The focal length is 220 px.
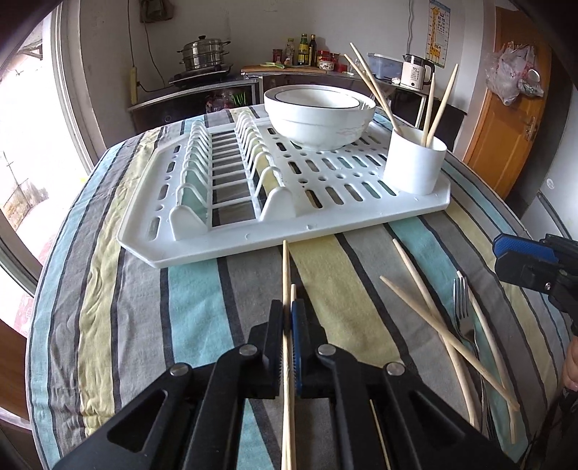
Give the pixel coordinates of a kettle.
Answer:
[415,71]

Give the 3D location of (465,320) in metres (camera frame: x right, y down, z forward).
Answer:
(0.152, 0.060, 0.135)

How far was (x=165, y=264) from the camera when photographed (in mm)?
155

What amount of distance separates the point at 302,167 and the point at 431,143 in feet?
0.546

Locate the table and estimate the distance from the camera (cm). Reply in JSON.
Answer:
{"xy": [145, 325], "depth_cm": 13.6}

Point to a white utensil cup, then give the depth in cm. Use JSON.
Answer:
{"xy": [415, 165], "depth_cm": 19.3}

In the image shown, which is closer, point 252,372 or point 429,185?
point 252,372

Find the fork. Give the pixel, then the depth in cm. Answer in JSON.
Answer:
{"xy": [464, 315], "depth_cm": 13.7}

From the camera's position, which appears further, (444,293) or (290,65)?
(290,65)

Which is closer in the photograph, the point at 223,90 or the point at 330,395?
the point at 330,395

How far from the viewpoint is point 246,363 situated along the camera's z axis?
0.072 meters

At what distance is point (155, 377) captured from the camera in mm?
113

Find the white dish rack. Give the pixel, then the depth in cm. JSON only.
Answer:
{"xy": [231, 250], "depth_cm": 16.8}

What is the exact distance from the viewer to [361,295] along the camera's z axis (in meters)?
0.156

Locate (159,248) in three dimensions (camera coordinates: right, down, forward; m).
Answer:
(-0.108, 0.000, 0.168)

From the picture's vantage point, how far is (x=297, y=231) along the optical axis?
7.02 inches

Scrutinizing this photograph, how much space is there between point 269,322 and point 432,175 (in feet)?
0.747

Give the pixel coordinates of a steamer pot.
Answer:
(204, 54)

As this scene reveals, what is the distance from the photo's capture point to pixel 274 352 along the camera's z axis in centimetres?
8.0

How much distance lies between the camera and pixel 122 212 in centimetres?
21.8

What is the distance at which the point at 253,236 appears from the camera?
0.579ft

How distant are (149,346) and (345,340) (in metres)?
0.138

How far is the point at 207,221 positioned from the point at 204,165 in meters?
0.101
